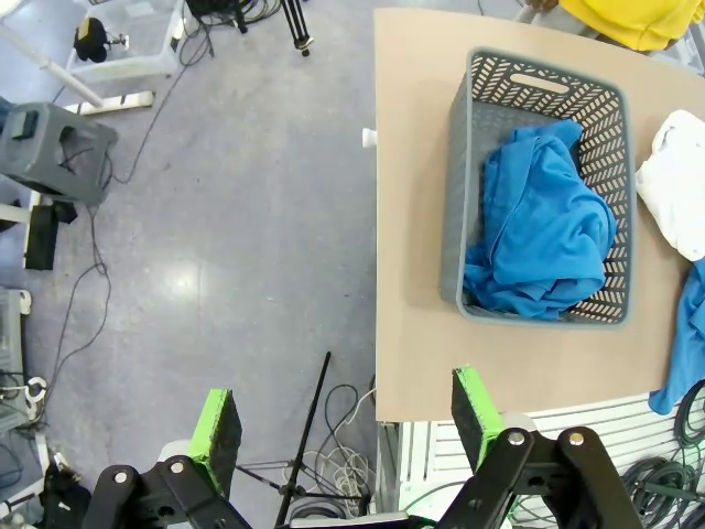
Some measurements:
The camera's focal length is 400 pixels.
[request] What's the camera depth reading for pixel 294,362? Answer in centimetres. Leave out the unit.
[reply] 137
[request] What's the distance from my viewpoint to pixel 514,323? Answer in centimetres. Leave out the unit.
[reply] 38
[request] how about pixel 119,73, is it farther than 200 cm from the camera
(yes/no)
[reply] No
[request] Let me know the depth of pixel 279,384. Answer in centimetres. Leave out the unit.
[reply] 136
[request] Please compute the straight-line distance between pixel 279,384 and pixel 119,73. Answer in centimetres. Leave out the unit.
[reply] 144
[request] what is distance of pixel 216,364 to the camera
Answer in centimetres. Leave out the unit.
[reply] 137
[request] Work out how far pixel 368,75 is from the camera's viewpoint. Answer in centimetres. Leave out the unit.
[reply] 139
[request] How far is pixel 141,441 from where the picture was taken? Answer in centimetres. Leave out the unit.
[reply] 136
